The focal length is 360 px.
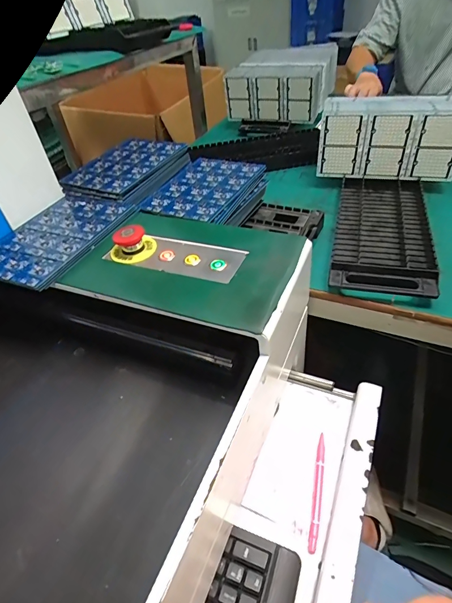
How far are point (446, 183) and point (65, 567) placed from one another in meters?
0.801

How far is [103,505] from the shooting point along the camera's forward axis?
0.324 meters

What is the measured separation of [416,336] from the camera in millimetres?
491

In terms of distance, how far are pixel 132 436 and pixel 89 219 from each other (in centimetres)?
30.8

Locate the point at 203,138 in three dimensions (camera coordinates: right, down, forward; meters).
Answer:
(-0.071, -0.504, 1.104)

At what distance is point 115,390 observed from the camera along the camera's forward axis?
42.4cm

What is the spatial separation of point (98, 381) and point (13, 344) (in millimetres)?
153

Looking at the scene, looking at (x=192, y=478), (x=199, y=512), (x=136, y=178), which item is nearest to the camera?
(x=199, y=512)

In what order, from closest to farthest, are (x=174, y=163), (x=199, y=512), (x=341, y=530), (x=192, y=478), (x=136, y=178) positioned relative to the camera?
(x=199, y=512) → (x=192, y=478) → (x=341, y=530) → (x=136, y=178) → (x=174, y=163)

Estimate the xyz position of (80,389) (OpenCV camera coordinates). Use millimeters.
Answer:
(-176, 106, 431)

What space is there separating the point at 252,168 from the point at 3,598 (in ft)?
2.008

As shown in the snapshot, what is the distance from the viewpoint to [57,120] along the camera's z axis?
132.7cm

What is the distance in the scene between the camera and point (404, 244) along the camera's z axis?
561 millimetres

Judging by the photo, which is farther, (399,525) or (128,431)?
(399,525)

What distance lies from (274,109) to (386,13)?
84.0cm

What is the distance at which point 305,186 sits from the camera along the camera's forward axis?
77.4 cm

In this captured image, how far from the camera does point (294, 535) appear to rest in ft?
1.271

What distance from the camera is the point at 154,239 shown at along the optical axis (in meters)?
0.471

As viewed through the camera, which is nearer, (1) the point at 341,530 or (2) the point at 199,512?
(2) the point at 199,512

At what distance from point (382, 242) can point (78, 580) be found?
0.566m

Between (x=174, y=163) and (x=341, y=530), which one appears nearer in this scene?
(x=341, y=530)

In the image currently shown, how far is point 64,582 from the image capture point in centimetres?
28.6

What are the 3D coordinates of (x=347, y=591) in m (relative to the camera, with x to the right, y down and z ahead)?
(0.111, 0.266, 0.327)
